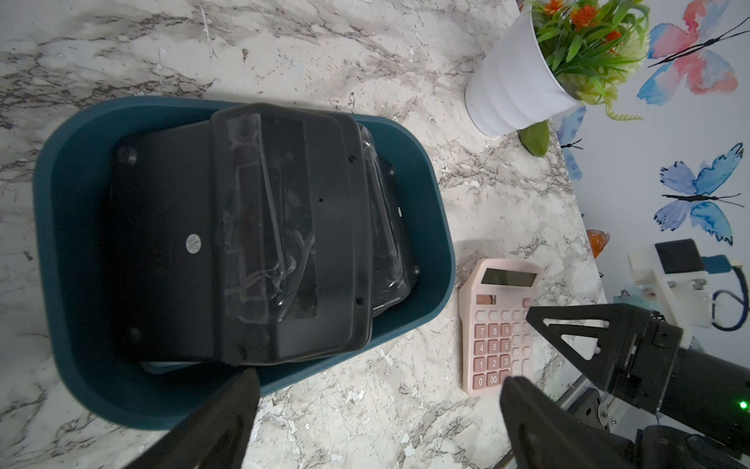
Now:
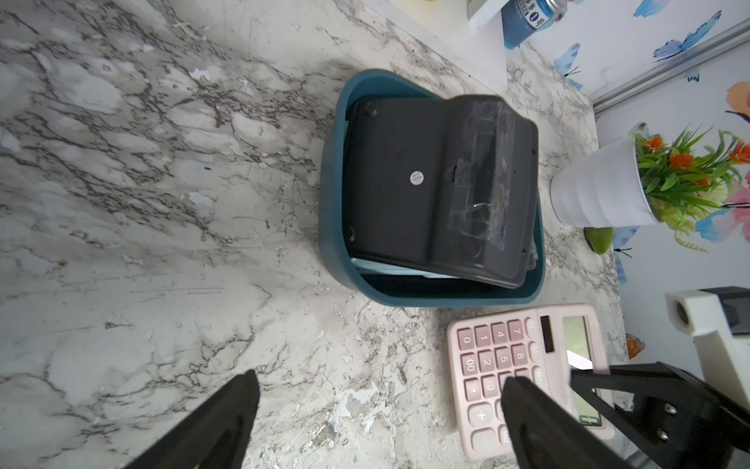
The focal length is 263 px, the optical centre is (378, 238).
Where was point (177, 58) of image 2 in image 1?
out of view
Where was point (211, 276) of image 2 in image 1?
out of view
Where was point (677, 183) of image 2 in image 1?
[584, 47]
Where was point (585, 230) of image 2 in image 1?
[519, 135]
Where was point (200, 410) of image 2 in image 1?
on the gripper
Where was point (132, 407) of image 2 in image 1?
out of view
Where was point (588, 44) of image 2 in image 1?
out of view
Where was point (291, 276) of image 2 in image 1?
hidden
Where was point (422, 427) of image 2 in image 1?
[333, 412]
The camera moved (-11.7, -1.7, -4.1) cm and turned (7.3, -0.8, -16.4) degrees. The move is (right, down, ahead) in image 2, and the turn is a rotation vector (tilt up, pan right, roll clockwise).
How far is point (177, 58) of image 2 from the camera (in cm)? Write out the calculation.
In image 1: out of view, so can't triangulate
Depth ≈ 18.3 cm
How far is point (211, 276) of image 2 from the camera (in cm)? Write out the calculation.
In image 1: out of view, so can't triangulate
Depth ≈ 17.5 cm
